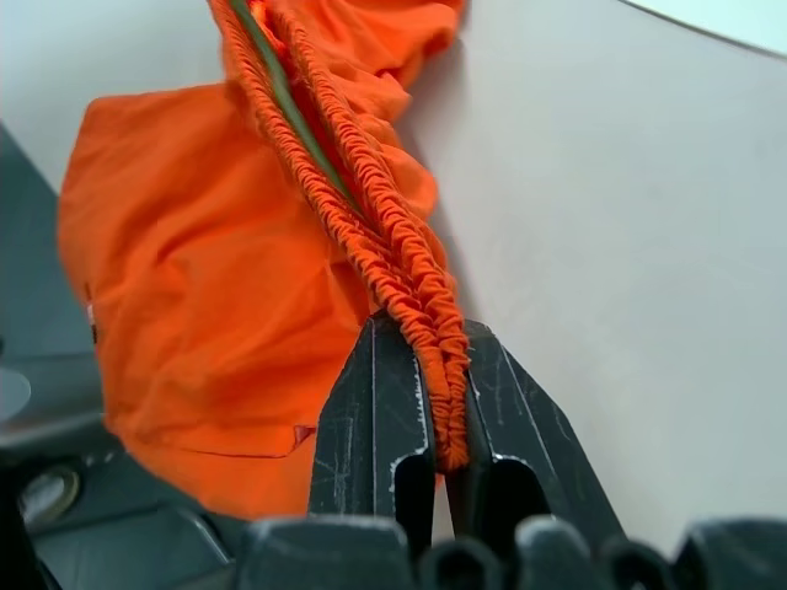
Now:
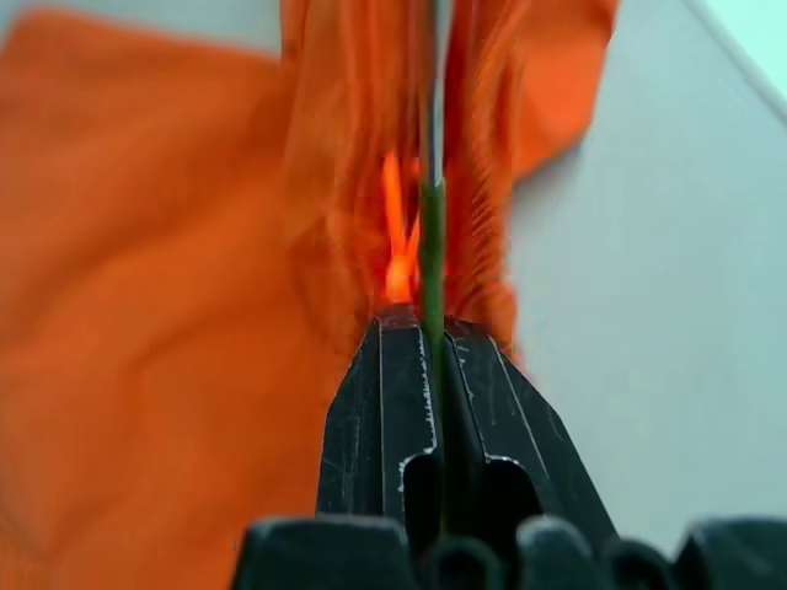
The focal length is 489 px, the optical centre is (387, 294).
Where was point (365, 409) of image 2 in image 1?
on the gripper
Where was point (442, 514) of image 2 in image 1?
on the gripper
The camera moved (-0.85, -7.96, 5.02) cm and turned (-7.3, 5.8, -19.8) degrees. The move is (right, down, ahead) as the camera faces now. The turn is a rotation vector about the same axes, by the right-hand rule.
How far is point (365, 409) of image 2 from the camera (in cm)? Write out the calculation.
Match in image 1: it moves with the camera, so can't triangulate
Depth by eye ≈ 6.4 cm
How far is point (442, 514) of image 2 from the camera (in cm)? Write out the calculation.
Match in image 1: it moves with the camera, so can't triangulate
Depth by eye ≈ 6.3 cm
